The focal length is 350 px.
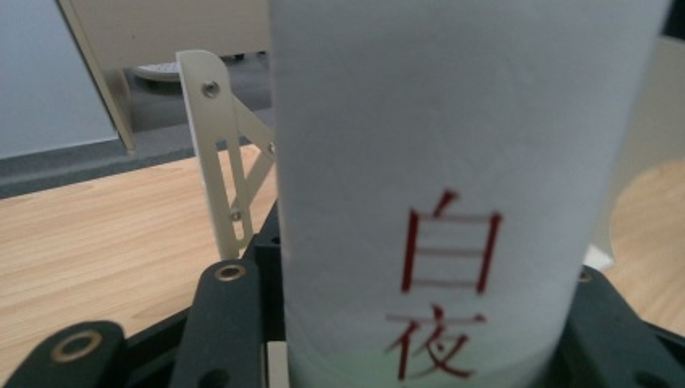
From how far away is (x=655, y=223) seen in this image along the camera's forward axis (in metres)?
0.36

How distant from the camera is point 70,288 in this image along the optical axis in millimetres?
262

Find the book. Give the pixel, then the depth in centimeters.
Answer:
[469,201], 5.0 centimeters

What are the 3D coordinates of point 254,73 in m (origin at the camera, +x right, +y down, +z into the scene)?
(-0.439, -0.600, 1.739)

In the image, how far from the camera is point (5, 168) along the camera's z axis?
3.690ft

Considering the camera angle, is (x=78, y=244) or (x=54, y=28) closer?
(x=78, y=244)

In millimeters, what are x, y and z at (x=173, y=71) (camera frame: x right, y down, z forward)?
(-752, -545, 1552)

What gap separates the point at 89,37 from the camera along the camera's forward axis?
105.4cm

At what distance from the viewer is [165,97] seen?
1.56 meters

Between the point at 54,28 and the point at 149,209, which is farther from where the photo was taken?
the point at 54,28

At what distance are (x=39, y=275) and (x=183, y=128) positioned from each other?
1.25 m

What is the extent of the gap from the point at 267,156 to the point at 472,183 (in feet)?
0.68

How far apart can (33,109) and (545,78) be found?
4.626 feet

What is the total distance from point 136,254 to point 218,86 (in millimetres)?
175

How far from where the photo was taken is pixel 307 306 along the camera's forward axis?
6.2cm

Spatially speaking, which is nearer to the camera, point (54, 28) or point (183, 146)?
point (54, 28)

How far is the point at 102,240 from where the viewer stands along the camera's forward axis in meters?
0.30

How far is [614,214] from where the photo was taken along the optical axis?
1.191 feet
